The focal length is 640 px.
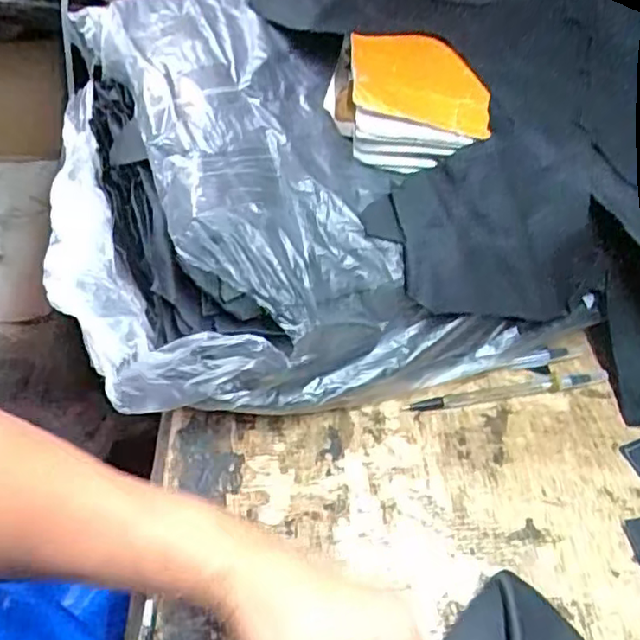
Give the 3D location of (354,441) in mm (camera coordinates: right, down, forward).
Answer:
(22, 80, 422)

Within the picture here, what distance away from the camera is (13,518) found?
27.0 centimetres

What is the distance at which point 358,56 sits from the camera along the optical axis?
0.43 meters

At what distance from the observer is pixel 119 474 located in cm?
29.9

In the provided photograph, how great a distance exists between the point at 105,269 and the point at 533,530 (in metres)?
0.33

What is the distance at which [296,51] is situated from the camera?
0.50 meters

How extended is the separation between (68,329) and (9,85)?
403 millimetres

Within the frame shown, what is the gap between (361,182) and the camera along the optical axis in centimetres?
42.5

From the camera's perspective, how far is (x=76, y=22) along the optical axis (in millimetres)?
555

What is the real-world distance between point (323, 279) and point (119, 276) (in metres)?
0.16

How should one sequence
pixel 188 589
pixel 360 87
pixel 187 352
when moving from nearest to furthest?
pixel 188 589, pixel 187 352, pixel 360 87

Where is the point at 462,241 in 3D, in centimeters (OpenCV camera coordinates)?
(9.4, -5.2, 42.4)

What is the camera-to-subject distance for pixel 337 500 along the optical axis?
1.294 ft

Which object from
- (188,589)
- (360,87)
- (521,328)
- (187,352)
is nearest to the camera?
(188,589)

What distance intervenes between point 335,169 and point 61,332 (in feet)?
2.55

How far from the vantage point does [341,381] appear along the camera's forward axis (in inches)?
16.21

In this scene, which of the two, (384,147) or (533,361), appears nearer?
(384,147)

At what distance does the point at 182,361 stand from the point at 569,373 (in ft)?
0.92

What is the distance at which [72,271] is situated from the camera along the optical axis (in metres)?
0.44

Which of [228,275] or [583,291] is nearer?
[228,275]

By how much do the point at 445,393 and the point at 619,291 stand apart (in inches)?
5.71

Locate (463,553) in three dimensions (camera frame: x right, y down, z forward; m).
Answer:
(0.085, 0.139, 0.380)

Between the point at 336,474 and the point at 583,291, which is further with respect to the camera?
the point at 583,291
